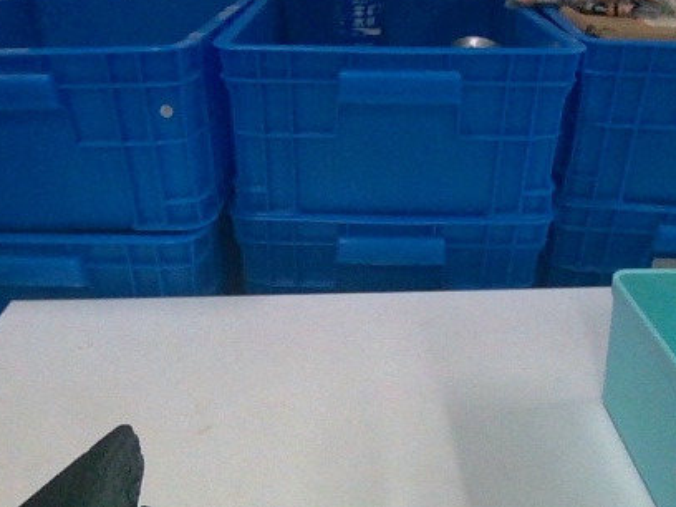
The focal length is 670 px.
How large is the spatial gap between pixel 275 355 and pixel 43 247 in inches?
9.26

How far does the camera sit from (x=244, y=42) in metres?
0.647

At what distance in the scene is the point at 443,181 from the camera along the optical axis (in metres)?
0.613

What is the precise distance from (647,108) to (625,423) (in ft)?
1.066

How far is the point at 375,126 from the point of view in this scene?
0.589 meters

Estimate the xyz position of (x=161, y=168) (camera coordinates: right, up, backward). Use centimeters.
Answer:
(-14.7, 7.1, -56.9)

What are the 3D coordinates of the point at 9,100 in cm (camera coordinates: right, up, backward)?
(-25.4, 11.9, -53.3)

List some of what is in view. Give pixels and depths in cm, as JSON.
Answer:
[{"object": "box", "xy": [637, 368], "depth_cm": 39.4}]

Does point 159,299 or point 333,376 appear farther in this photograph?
point 159,299

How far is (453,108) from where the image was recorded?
577 millimetres

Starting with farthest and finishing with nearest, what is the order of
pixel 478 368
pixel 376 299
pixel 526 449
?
pixel 376 299 → pixel 478 368 → pixel 526 449

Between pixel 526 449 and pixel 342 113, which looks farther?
pixel 342 113

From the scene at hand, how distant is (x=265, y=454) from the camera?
42.8cm

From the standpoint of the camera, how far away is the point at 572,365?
1.646ft

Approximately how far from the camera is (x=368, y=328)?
21.82 inches

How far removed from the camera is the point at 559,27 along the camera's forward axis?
66.5 centimetres

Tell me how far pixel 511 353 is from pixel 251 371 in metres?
0.202

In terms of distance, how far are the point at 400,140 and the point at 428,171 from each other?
40 mm
